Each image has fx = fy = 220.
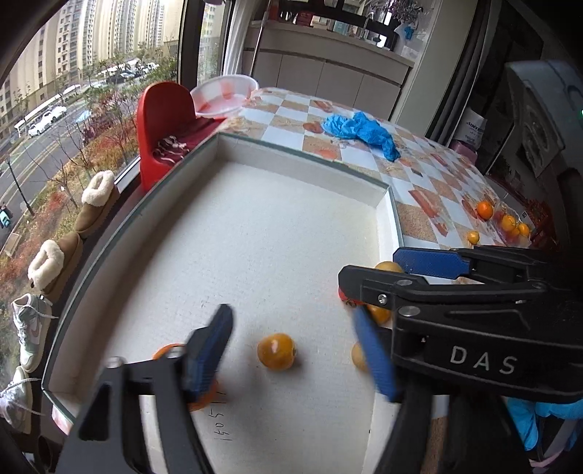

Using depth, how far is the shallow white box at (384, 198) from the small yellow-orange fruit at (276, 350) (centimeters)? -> 19.8 centimeters.
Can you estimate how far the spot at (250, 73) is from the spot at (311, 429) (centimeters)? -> 163.9 centimeters.
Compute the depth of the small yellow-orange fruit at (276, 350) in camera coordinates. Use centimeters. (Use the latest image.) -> 11.5 centimeters.
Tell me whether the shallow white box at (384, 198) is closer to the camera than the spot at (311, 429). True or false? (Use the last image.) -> False.
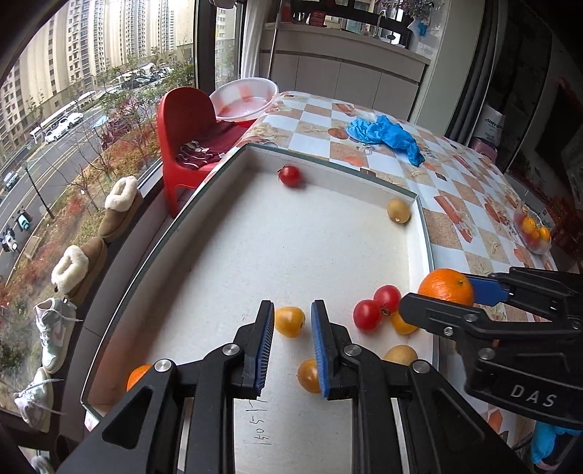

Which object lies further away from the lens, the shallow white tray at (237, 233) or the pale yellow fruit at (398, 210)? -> The pale yellow fruit.
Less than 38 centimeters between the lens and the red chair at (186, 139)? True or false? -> False.
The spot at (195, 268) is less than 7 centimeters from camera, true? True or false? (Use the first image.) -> False.
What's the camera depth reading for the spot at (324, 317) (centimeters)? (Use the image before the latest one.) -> 15.5 centimeters.
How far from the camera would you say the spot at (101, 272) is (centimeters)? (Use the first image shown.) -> 10.7 centimeters.
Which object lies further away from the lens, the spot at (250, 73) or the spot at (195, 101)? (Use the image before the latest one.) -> The spot at (250, 73).
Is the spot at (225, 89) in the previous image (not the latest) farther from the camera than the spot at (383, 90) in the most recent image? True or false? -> False.
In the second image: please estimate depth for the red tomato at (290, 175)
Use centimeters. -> 23.5 centimeters.
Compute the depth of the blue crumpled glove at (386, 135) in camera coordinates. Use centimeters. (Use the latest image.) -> 36.4 centimeters.
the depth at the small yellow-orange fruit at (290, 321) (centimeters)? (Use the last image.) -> 13.7 centimeters.
